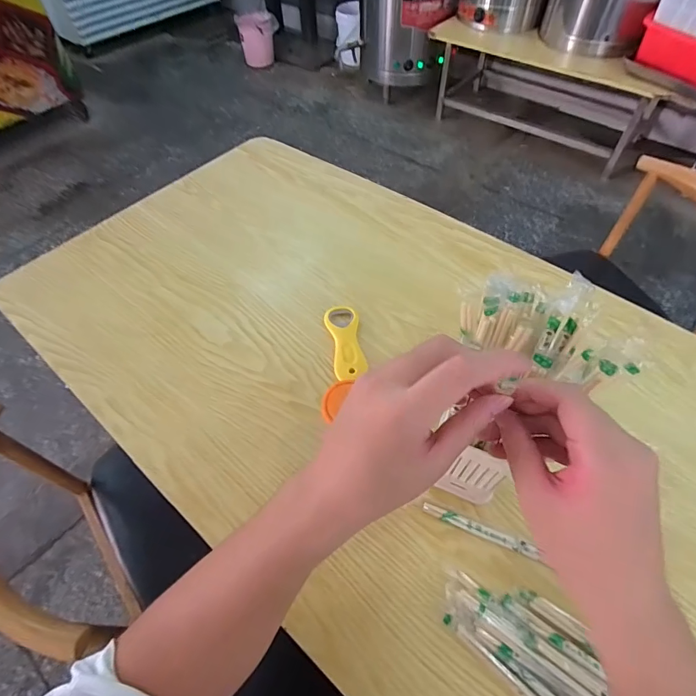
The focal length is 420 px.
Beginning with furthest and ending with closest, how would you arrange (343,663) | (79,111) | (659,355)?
(79,111), (659,355), (343,663)

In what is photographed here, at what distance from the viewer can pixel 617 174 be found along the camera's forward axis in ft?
6.08

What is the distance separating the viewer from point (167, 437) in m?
0.49

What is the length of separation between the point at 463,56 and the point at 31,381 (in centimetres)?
245.7

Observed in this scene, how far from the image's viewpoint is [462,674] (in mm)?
369

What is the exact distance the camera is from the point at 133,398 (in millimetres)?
522

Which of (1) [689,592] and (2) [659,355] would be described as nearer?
(1) [689,592]

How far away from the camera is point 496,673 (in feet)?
1.20

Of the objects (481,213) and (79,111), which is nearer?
(481,213)

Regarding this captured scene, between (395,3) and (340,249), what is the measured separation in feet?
6.32

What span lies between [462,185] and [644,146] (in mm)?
949

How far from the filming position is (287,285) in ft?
2.06

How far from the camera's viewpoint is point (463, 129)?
6.962 feet

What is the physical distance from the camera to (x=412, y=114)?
217.1 cm

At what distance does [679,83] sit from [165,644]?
217.1 centimetres

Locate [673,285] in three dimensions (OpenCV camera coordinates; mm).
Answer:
(1158, -225, 1491)

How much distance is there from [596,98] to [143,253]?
6.890 ft

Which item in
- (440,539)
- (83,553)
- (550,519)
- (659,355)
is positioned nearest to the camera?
(550,519)

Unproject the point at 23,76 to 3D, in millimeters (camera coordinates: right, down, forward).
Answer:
(-1422, -1190, 1806)

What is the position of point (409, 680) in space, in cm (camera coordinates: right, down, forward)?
(5.4, 29.2, 37.0)

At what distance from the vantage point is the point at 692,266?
5.098ft

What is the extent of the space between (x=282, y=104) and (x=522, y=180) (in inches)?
52.27

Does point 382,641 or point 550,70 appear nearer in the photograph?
point 382,641
